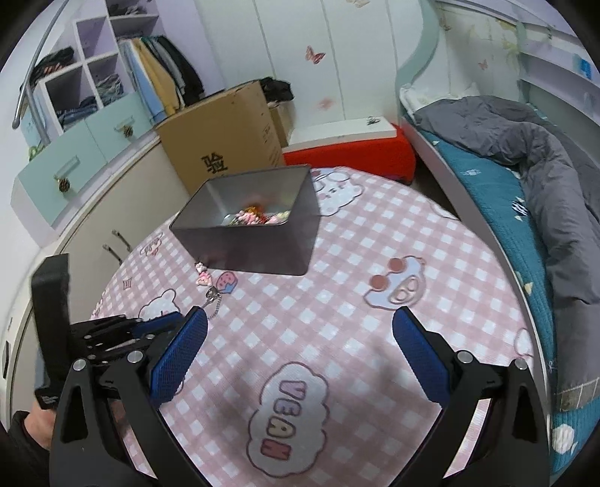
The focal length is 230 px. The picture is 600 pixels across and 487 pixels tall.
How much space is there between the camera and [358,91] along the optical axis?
4.019 feet

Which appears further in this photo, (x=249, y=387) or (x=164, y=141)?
(x=164, y=141)

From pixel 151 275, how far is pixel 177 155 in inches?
32.78

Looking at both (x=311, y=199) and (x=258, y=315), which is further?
(x=311, y=199)

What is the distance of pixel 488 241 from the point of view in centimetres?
55.3

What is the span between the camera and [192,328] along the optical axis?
0.291 feet

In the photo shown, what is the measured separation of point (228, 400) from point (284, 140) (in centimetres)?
129.9

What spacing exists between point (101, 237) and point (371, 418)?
86.4cm

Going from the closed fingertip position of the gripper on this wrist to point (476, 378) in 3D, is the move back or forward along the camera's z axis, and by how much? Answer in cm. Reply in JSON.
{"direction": "back", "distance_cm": 7.9}

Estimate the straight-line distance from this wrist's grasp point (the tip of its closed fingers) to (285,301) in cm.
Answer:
8.2

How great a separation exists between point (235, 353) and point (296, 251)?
10.6 cm

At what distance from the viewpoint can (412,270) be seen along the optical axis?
19.5 cm

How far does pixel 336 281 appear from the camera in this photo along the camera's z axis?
0.210 meters

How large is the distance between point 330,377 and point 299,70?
5.107 feet

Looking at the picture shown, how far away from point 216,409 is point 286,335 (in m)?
0.091

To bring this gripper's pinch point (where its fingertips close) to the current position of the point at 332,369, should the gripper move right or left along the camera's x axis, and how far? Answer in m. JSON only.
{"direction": "right", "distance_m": 0.024}

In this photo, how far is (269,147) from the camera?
3.194 ft

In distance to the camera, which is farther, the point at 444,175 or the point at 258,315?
the point at 444,175

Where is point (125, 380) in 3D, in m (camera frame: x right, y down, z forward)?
(-0.055, 0.043, 0.048)

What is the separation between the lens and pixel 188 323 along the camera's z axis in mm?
88

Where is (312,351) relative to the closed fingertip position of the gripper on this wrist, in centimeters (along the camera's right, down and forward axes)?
(0.9, 4.9, 4.1)

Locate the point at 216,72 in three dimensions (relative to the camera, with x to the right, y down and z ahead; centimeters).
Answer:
(-52.9, -109.4, 110.5)

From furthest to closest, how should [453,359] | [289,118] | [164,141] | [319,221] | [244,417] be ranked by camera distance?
[289,118], [164,141], [319,221], [244,417], [453,359]

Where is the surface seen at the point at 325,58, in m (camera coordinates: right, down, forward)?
(0.162, -1.142, 1.081)

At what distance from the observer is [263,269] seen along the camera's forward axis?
0.232 m

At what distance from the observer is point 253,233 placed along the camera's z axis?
7.58 inches

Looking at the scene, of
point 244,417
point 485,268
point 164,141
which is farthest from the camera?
point 164,141
